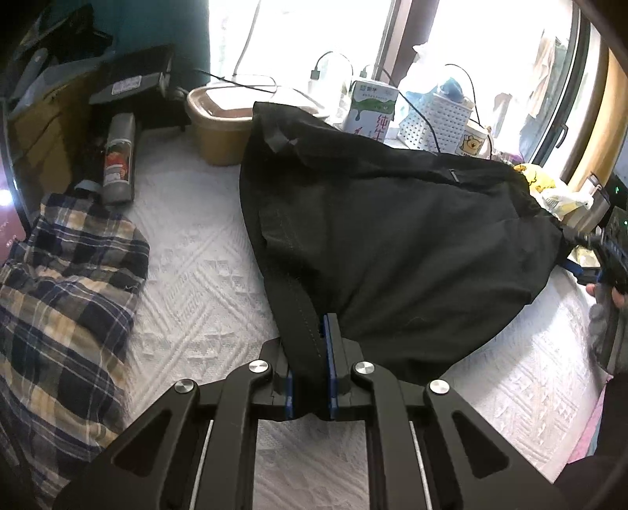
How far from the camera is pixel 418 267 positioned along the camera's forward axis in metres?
0.17

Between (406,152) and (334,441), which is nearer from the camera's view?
(334,441)

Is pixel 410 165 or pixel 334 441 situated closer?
pixel 334 441

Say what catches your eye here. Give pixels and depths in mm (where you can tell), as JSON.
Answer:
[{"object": "white basket", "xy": [440, 118], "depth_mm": 297}, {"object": "plaid cloth", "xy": [66, 298]}, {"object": "milk carton", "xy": [372, 110], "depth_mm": 255}, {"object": "grey bottle", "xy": [117, 161], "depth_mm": 149}, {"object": "tan tub", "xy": [219, 121], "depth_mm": 183}, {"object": "white quilted cover", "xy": [204, 275], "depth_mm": 152}]

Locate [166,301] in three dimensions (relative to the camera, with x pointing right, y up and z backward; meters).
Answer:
(-0.094, -0.027, -0.134)

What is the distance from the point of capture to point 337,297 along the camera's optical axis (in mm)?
146

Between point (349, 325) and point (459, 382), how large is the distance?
3.75 inches

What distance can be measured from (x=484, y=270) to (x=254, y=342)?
198 mm

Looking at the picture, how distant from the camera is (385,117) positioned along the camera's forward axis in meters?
0.27

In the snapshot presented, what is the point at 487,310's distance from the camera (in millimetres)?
150

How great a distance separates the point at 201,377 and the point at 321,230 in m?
0.12

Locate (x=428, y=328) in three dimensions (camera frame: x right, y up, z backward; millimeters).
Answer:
(77, -46, -142)

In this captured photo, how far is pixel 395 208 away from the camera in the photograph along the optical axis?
0.21 m

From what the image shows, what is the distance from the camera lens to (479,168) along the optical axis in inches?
12.23

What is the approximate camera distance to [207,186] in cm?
21.0

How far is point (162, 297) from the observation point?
0.443ft

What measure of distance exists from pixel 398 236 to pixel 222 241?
137 mm

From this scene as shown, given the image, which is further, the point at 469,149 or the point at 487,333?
the point at 469,149
